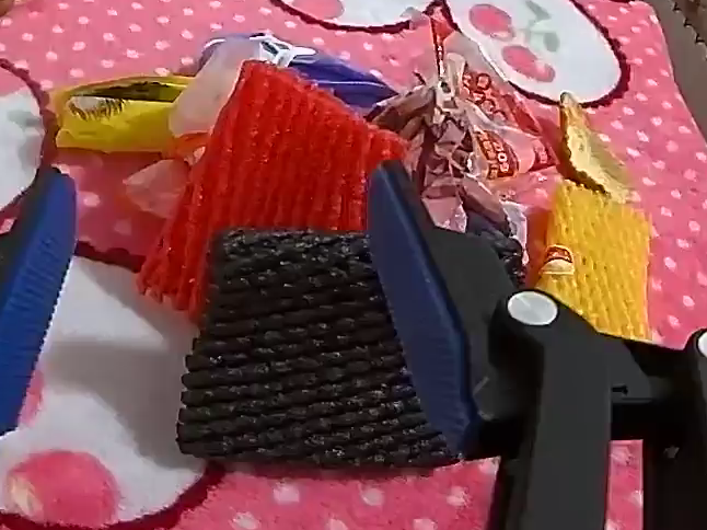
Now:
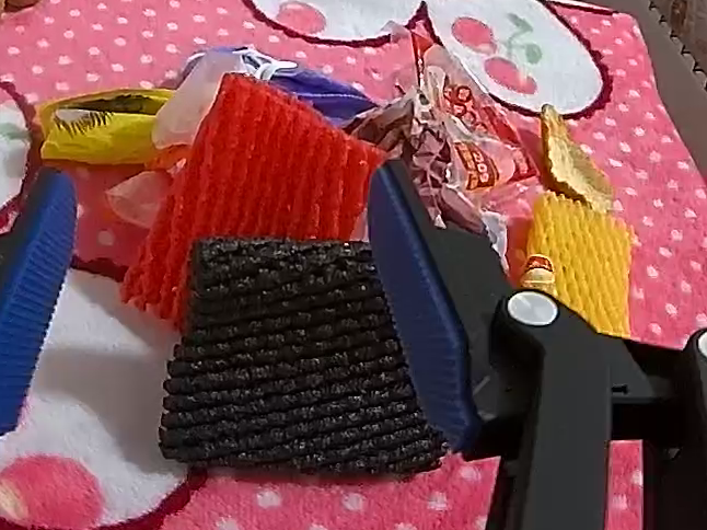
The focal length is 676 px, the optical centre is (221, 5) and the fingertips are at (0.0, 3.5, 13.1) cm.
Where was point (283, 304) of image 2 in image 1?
[306, 296]
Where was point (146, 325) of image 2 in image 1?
[163, 317]
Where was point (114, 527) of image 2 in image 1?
[130, 523]
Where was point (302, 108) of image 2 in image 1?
[323, 96]
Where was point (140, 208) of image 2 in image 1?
[158, 197]
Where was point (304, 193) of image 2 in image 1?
[326, 183]
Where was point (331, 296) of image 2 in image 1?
[353, 288]
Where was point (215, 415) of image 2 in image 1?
[234, 409]
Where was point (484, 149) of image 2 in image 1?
[504, 138]
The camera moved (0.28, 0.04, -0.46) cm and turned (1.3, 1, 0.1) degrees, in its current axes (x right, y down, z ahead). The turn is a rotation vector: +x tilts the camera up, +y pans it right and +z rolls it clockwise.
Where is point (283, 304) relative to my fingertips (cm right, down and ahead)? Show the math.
Match in image 1: (306, 296)
Lens distortion: too large to triangulate
Depth ≈ 17.8 cm
Right of the camera ≈ 1.8 cm
Down from the camera ≈ 8.5 cm
From the fingertips = (right, down, depth) - fingertips = (1.8, 8.5, 17.8) - (0.0, 3.5, 13.1) = (1.8, 5.0, 4.7) cm
Would closing now pinch that exact spot? no
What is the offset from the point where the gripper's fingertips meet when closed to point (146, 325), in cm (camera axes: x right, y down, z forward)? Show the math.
Match in image 1: (163, 317)
Lens distortion: too large to triangulate
Depth ≈ 22.4 cm
Right of the camera ≈ -2.7 cm
Down from the camera ≈ 11.6 cm
From the fingertips = (right, down, depth) - fingertips = (-2.7, 11.6, 22.4) - (0.0, 3.5, 13.1) = (-2.7, 8.1, 9.3) cm
Would closing now pinch that exact spot? no
